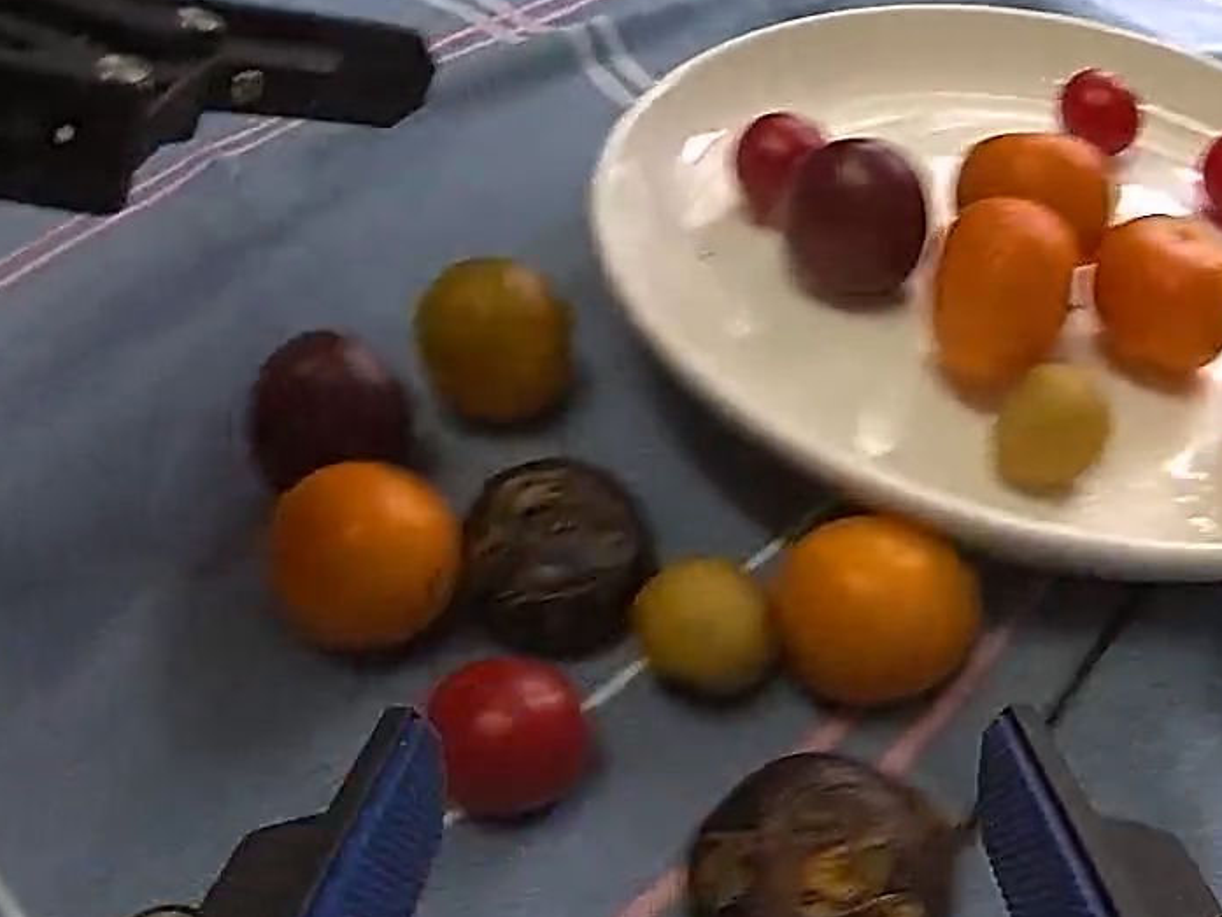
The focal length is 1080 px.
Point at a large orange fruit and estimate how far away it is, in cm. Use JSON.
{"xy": [362, 535], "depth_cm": 19.5}
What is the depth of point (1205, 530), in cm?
22.2
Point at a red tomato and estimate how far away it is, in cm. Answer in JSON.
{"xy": [509, 717], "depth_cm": 17.8}
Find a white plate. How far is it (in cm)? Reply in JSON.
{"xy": [830, 386], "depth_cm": 26.0}
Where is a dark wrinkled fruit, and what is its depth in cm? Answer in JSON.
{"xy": [556, 535], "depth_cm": 21.1}
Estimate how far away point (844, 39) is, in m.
0.353
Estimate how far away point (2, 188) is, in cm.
11.3
